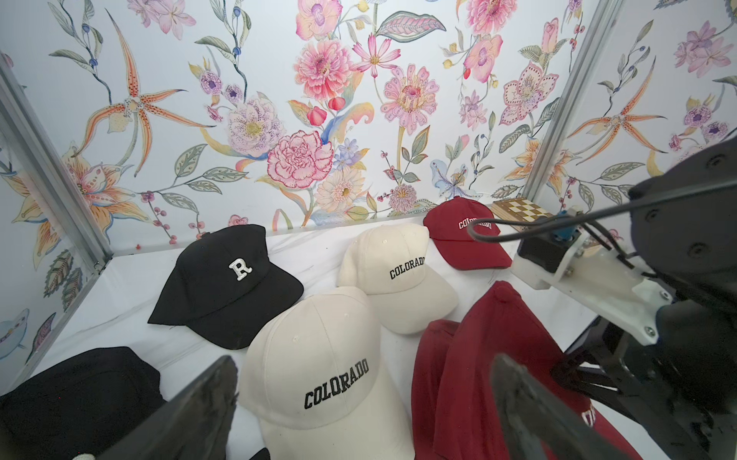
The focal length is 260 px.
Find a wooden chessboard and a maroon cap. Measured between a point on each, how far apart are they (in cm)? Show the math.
Wooden chessboard: at (518, 209), depth ~ 74.5 cm
Maroon cap: at (466, 254), depth ~ 57.3 cm
Gap across the image ~ 23.9 cm
Depth gap = 74.5 - 57.3 = 17.2 cm
Distance = sqrt(gap across the image**2 + depth gap**2) = sqrt(23.9**2 + 17.2**2) = 29.4 cm
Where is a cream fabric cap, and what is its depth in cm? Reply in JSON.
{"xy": [413, 298], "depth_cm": 46.8}
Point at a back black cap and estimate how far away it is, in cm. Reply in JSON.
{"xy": [226, 289], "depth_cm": 42.8}
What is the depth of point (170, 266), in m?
0.52
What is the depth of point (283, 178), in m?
0.63
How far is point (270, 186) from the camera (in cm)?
62.4
